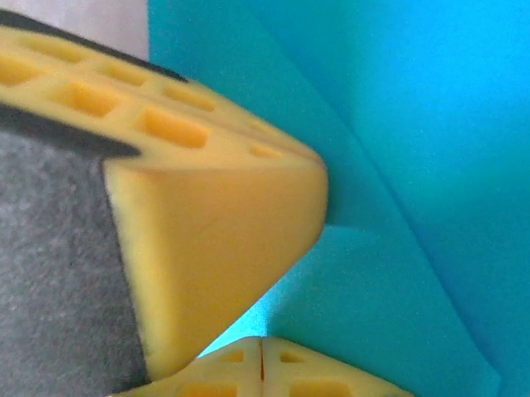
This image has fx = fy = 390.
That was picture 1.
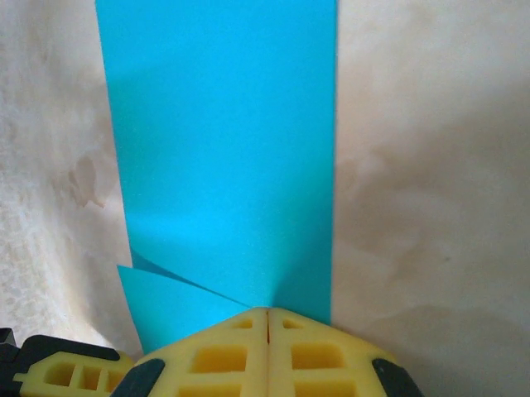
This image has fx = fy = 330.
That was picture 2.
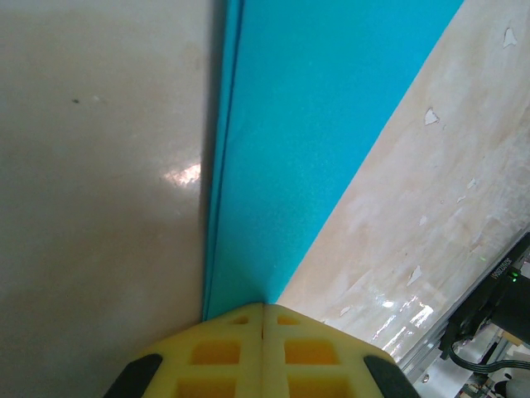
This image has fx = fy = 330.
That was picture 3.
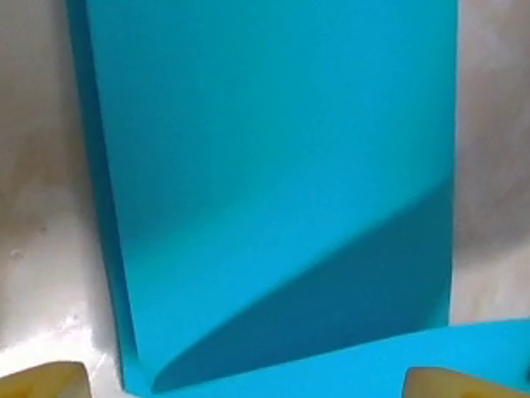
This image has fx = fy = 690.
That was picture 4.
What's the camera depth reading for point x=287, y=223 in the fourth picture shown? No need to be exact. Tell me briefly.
Roughly 135 mm.

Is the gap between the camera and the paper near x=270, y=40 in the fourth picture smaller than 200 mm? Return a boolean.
true

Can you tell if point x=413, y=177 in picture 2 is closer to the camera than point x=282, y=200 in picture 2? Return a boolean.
true

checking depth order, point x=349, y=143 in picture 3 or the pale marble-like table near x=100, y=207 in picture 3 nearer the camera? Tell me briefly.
That's the pale marble-like table near x=100, y=207 in picture 3.

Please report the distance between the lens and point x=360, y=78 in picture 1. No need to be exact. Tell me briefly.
Somewhere near 66 mm.

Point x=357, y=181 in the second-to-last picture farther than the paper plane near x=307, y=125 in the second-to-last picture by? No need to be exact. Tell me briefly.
That's about 28 mm.

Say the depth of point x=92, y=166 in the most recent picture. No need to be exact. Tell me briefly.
The camera is 106 mm from point x=92, y=166 in the most recent picture.

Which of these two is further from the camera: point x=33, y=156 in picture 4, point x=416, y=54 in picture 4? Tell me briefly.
Point x=416, y=54 in picture 4 is further.

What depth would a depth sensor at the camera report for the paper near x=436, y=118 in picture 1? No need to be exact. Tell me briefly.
It's 59 mm away.

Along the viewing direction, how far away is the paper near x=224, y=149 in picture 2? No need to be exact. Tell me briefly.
Its depth is about 96 mm.

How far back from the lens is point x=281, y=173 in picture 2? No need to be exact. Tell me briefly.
Roughly 84 mm.

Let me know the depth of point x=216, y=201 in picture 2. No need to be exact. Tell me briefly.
Maybe 103 mm.

